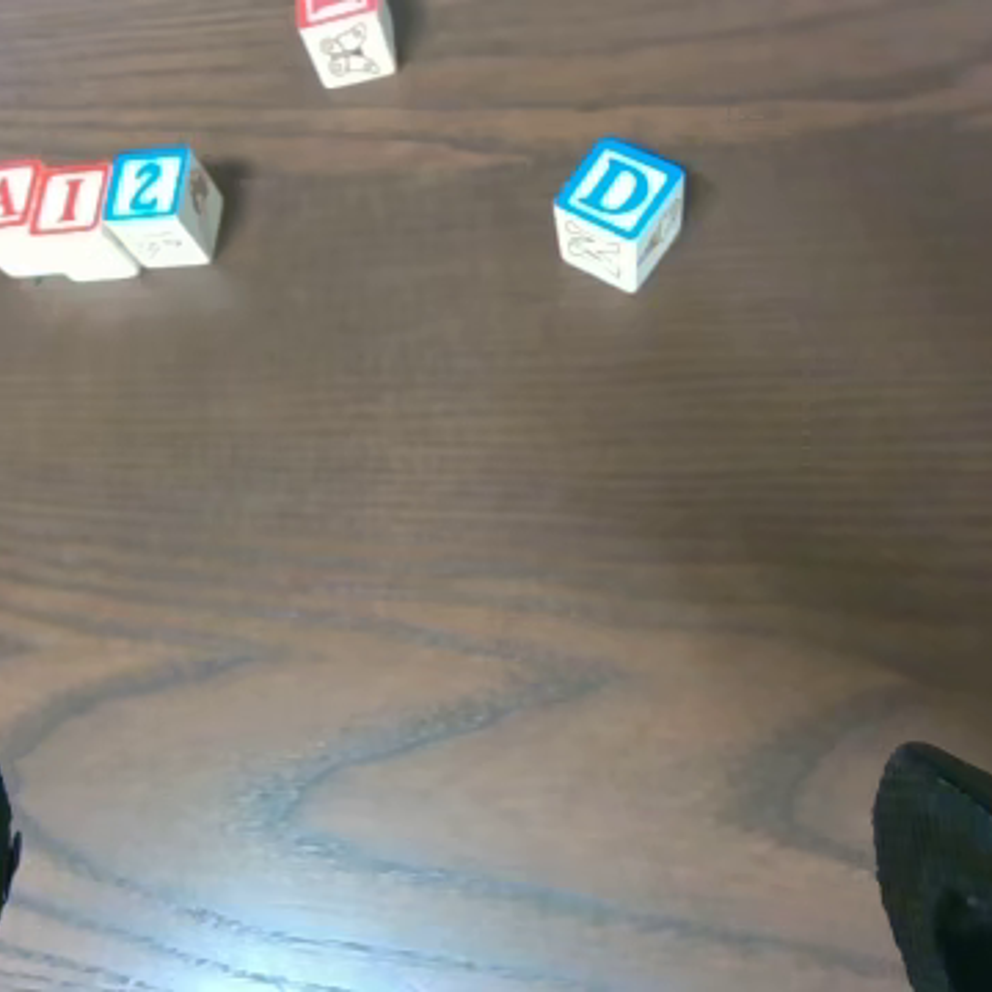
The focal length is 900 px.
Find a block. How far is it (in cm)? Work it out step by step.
Position in the image: (618, 205)
Edge pixels: (590, 270), (649, 152)
Size in the image = √((649 - 590)² + (270 - 152)²) = 132 px
Actual size ≈ 3.9 cm
Distance from the camera = focal length × actual size / size in the image = 900 × 3.9 / 132 = 26.6 cm
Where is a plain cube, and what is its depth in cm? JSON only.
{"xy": [343, 59], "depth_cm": 33.8}
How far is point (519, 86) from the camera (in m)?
0.33
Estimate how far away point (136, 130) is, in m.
0.36
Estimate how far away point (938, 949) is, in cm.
8.0
